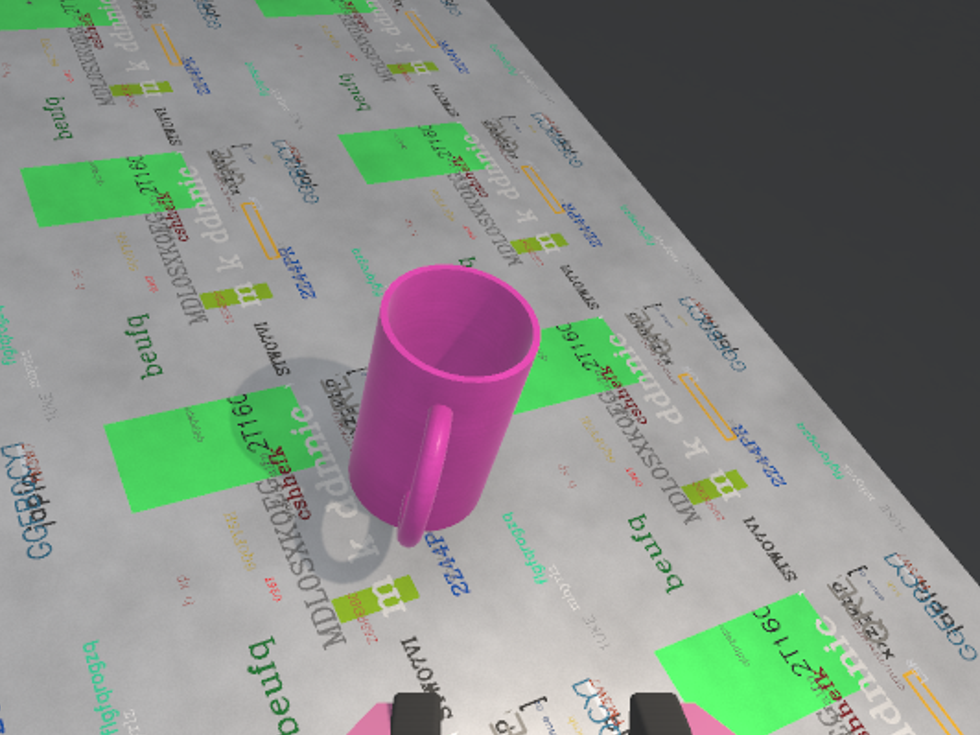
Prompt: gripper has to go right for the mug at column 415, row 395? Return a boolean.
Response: false

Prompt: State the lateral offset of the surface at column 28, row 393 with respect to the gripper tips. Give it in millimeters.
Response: left by 213

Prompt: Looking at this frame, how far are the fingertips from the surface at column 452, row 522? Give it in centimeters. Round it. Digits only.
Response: 31

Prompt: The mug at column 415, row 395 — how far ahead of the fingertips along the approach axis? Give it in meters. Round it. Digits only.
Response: 0.24

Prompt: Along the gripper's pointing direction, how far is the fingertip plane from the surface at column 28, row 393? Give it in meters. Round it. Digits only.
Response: 0.31

